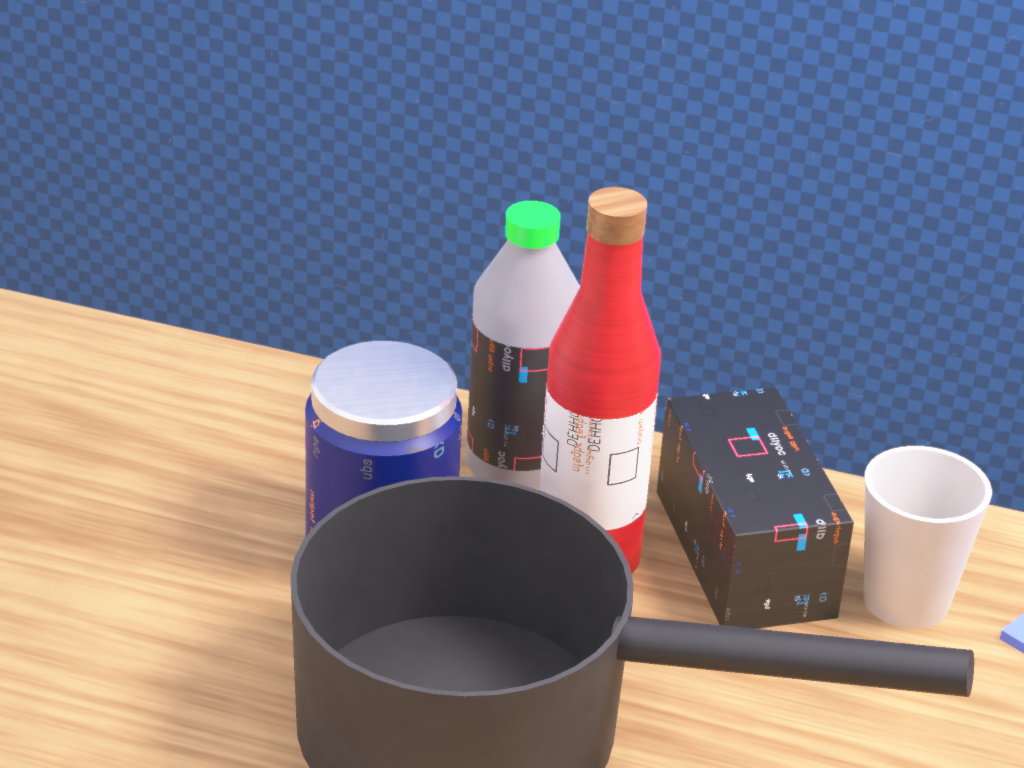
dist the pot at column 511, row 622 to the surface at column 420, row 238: 0.6 m
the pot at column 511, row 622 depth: 1.3 m
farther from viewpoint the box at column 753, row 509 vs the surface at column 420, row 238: the surface at column 420, row 238
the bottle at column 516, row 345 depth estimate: 1.3 m
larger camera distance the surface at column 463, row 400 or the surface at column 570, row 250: the surface at column 570, row 250
